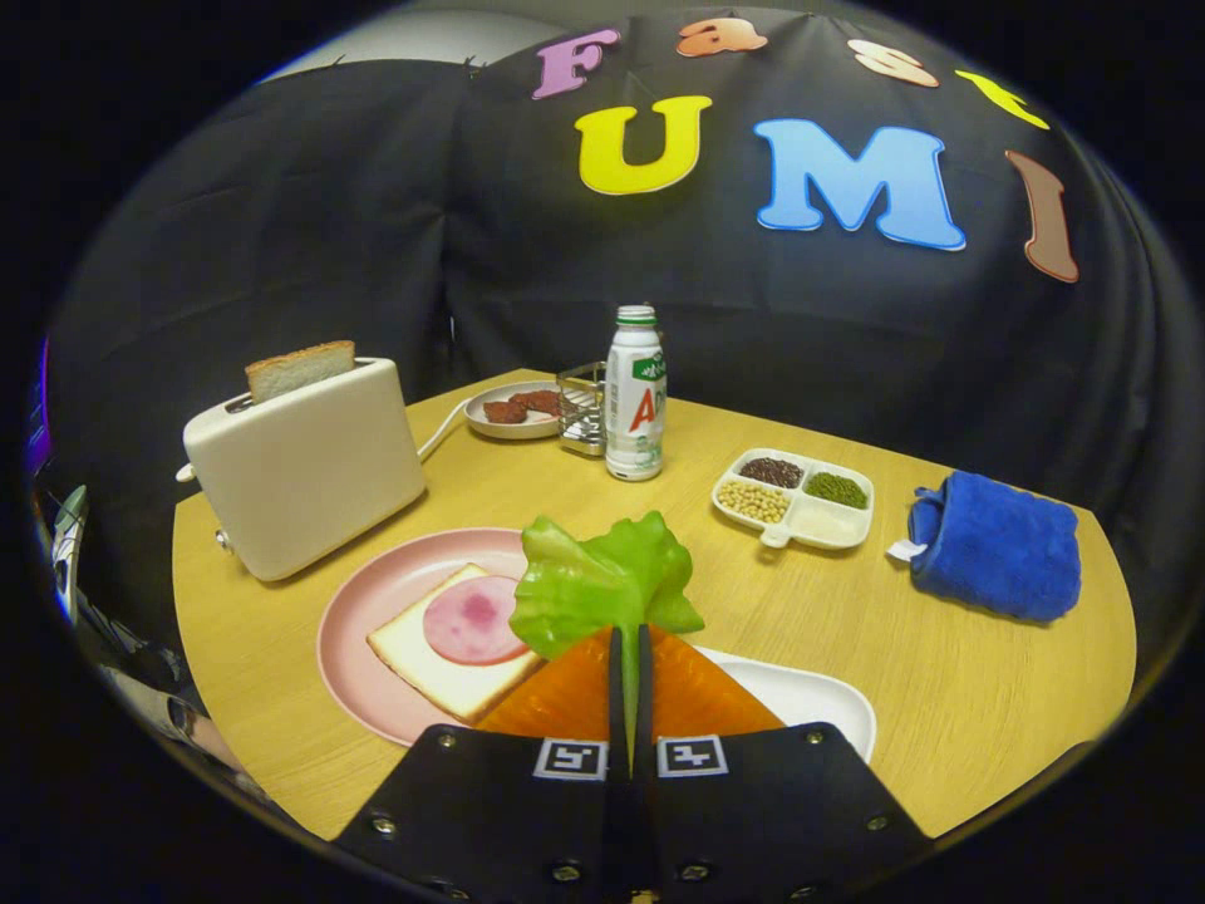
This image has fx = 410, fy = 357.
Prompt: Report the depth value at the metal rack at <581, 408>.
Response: 491 millimetres.

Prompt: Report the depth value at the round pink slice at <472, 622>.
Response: 223 millimetres.

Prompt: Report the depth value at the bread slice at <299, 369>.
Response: 249 millimetres.

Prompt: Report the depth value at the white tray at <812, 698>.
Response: 183 millimetres.

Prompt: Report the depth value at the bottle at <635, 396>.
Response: 399 millimetres.

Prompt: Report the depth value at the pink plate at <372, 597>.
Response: 247 millimetres.

